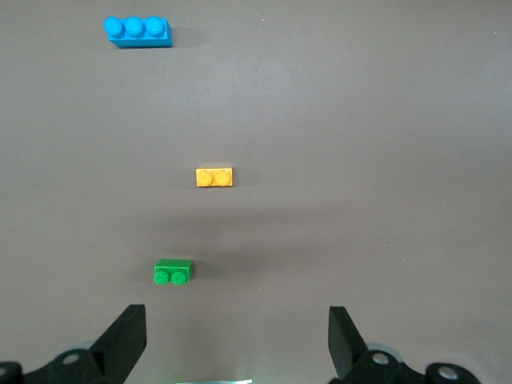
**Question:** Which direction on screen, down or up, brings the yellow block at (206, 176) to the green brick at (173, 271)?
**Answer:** Down

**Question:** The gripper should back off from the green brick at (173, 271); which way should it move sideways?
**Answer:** Right

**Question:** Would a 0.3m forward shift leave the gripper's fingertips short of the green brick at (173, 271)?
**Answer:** Yes

